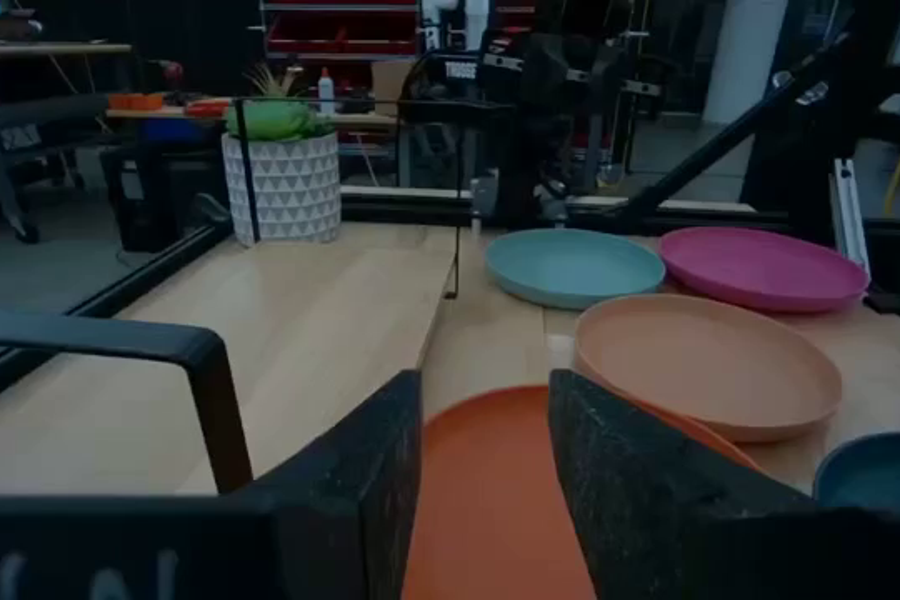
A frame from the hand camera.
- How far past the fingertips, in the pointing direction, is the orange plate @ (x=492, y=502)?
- 14.4 cm
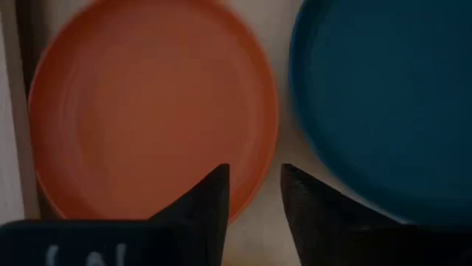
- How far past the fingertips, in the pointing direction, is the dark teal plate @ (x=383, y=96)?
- 6.5 cm
